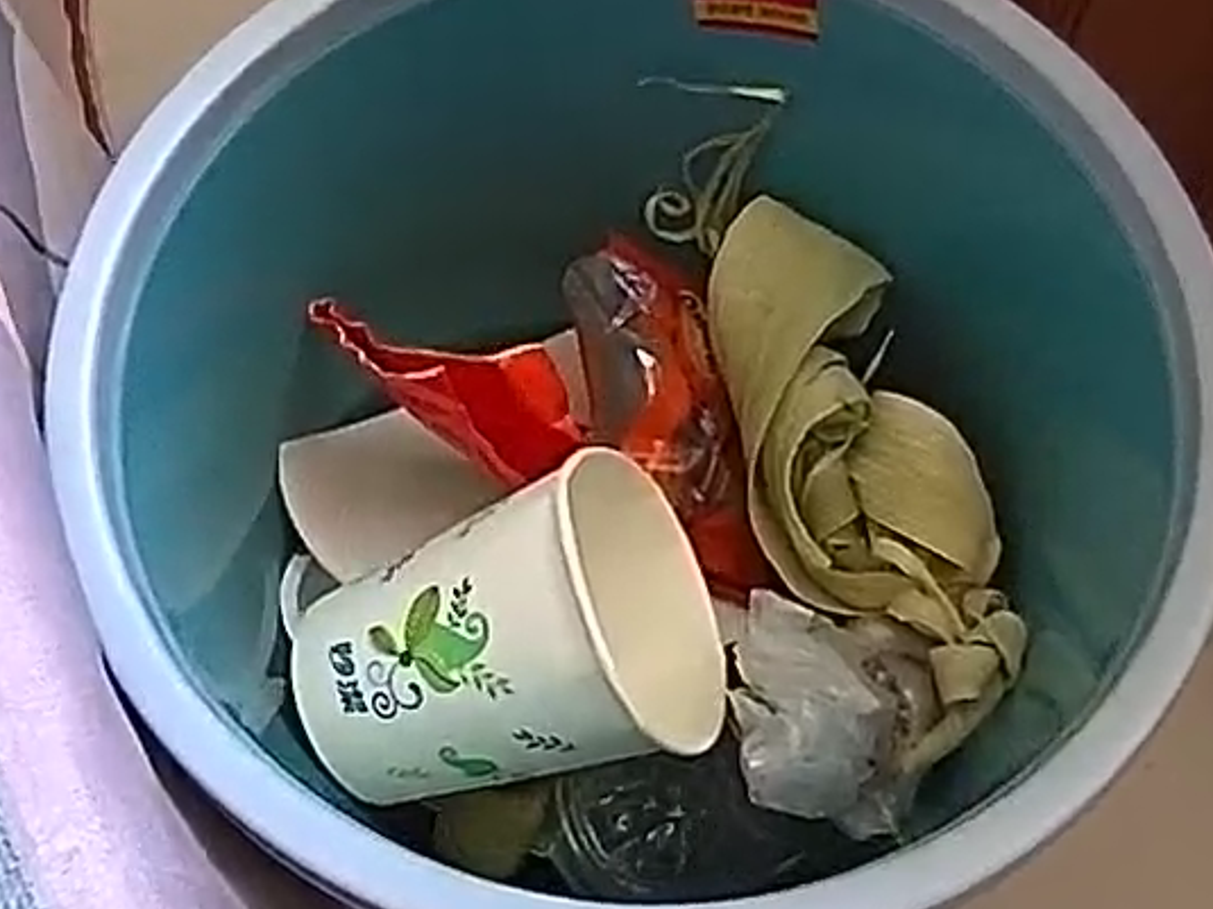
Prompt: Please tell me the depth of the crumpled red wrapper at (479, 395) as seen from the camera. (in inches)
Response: Approx. 12.4 in.

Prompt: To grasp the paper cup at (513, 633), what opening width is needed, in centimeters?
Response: Approx. 5.8 cm.

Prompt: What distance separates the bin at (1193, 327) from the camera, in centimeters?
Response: Approx. 24.7 cm.

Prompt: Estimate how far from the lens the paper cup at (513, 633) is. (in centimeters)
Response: Approx. 28.3 cm.

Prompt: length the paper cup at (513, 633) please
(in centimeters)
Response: Approx. 9.7 cm.

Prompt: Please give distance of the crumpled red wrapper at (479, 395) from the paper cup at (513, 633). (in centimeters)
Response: Approx. 6.3 cm.

